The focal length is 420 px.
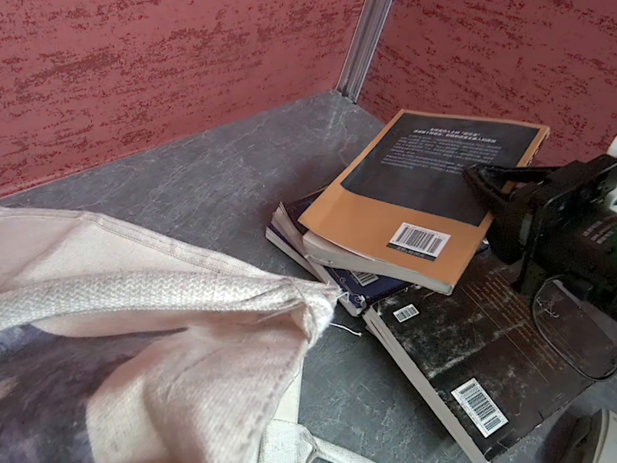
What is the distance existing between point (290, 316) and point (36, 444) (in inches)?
3.08

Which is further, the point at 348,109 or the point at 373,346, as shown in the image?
the point at 348,109

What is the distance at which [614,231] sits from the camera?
342 millimetres

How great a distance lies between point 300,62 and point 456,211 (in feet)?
1.512

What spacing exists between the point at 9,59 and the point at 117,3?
13.4cm

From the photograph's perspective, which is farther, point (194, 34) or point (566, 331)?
point (194, 34)

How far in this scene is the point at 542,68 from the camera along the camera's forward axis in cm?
70.5

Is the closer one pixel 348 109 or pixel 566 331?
pixel 566 331

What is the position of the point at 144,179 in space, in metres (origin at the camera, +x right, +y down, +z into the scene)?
(-0.224, -0.067, 0.541)

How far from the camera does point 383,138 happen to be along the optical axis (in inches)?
20.15

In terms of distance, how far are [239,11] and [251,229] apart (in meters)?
0.289

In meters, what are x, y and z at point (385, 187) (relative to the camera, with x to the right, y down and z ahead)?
(0.070, -0.039, 0.451)

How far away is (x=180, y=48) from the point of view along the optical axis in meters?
0.556

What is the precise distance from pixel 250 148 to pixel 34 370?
22.01 inches

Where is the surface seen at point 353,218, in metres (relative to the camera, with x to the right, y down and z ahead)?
(0.037, -0.010, 0.426)

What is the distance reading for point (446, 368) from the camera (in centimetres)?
39.1

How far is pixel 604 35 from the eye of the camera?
65.0 centimetres

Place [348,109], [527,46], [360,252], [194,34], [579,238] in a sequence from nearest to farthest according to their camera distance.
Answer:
[579,238]
[360,252]
[194,34]
[527,46]
[348,109]

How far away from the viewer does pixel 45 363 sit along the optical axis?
0.376ft

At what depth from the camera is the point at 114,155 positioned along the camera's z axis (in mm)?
571

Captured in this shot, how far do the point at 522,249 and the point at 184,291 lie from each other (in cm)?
32.6

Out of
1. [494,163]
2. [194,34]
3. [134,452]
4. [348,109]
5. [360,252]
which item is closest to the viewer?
[134,452]

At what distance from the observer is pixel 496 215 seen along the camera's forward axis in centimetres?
39.0
